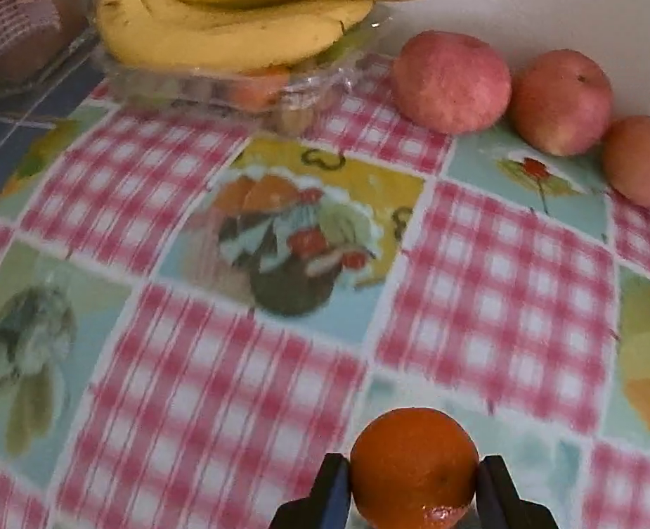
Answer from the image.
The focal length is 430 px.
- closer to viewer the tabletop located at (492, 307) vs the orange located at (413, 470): orange
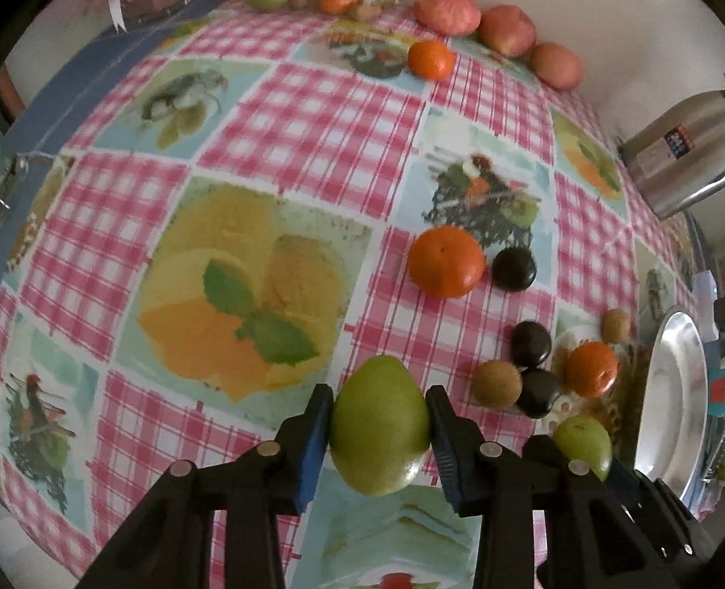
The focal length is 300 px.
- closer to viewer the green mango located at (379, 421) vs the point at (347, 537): green mango located at (379, 421)
